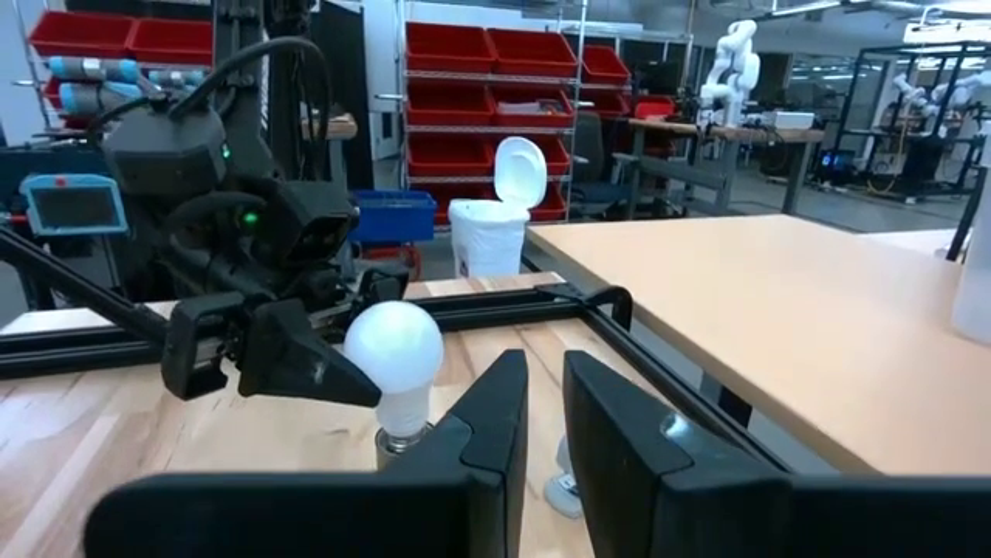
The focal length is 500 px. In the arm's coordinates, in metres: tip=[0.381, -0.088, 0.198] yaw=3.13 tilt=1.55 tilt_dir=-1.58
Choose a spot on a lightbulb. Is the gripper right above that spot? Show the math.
Lightbulb: pixel (394, 355)
Spot straight below the gripper: below the picture
Error right in the picture ≈ -0.068 m
Error up in the picture ≈ 0.158 m
Picture right, in the arm's axes = (cos(yaw), sin(yaw)) = (cos(3.13), sin(3.13)) = (-1.000, 0.012)
Picture up, in the arm's axes = (-sin(yaw), cos(yaw)) = (-0.012, -1.000)
Move = error right * picture right + error up * picture up = -0.068 * (-1.000, 0.012) + 0.158 * (-0.012, -1.000) = (0.066, -0.159) m
New position = tip + move = (0.381, -0.088) + (0.066, -0.159) = (0.447, -0.247) m
Distance to move = sqrt(0.066^2 + (-0.159)^2) = 0.172 m
Lined up (within 0.02 m)? 0.172 >= 0.02, so no
